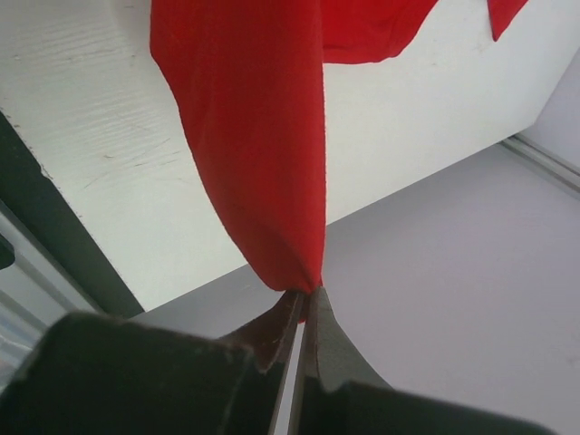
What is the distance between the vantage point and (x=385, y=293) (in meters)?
0.45

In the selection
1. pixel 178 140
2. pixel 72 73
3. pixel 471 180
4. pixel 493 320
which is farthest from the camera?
pixel 471 180

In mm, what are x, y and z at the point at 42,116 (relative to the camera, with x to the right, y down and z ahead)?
(-148, -63, 208)

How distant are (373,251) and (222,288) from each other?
0.21 meters

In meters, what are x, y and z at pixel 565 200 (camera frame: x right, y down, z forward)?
(0.407, -0.032, 0.519)

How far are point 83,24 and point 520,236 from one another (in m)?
0.54

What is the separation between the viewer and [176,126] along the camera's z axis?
27.2cm

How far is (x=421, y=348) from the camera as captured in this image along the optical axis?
40.3 cm

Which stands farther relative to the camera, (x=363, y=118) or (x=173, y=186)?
(x=363, y=118)

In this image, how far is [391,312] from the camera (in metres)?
0.43

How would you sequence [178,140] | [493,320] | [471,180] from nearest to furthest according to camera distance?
[178,140], [493,320], [471,180]

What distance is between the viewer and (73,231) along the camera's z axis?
268mm

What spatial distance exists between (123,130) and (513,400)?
44.3 cm

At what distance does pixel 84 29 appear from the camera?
196mm

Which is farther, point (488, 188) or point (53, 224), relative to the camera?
point (488, 188)

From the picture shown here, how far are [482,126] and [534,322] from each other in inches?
15.26

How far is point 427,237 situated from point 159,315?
14.78 inches

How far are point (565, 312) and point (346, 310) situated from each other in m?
0.26

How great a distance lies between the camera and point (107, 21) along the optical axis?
0.660 feet

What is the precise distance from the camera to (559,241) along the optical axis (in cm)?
47.5

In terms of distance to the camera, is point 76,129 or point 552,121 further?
point 552,121

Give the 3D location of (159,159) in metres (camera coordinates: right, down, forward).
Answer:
(-0.105, -0.050, 0.281)

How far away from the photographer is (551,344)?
0.39m
